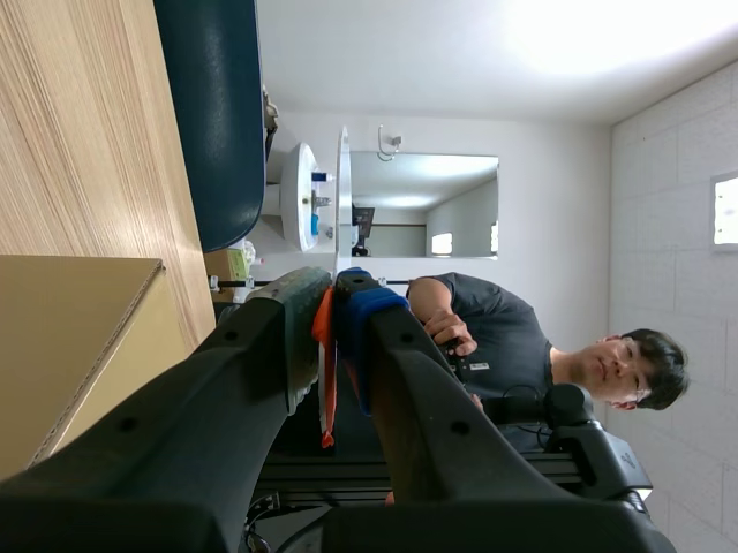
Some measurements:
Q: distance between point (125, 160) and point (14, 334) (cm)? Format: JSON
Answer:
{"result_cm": 25.6}
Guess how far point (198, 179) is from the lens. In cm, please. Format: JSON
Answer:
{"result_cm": 52.7}
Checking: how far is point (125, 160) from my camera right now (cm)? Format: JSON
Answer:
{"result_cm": 35.8}
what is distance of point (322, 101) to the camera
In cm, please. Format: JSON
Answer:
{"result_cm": 242.6}
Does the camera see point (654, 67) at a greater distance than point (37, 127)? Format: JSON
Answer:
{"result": true}
